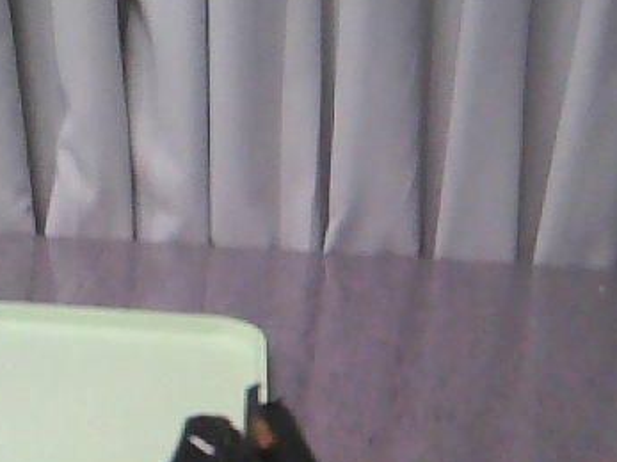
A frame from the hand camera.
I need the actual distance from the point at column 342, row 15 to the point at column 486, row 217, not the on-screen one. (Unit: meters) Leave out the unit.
0.214
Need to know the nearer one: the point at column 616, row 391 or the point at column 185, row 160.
point at column 616, row 391
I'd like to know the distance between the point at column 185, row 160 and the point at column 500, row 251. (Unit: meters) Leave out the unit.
0.287
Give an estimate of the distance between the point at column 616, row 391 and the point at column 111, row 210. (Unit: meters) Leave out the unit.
0.444
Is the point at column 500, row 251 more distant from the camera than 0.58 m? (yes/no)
Yes
